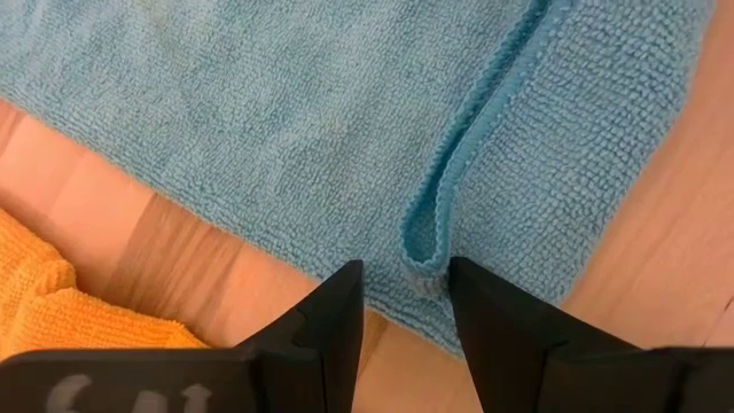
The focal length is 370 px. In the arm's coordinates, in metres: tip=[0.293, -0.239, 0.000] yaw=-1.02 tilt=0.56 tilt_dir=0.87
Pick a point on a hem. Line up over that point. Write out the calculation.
Hem: pixel (445, 207)
Where the gripper would land: (405, 274)
Error right in the image: about 0.013 m
Error up in the image: about 0.020 m
Image right, in the arm's axes = (cos(yaw), sin(yaw)) = (cos(-1.02), sin(-1.02)) = (0.523, -0.852)
Image up, in the arm's axes = (-sin(yaw), cos(yaw)) = (0.852, 0.523)
Move = error right * image right + error up * image up = 0.013 * (0.523, -0.852) + 0.020 * (0.852, 0.523) = (0.024, -0.001) m
New position = tip + move = (0.293, -0.239) + (0.024, -0.001) = (0.317, -0.240) m
Distance to move = sqrt(0.024^2 + (-0.001)^2) = 0.024 m
Lined up to begin with (within 0.02 m)? 0.024 >= 0.02, so no
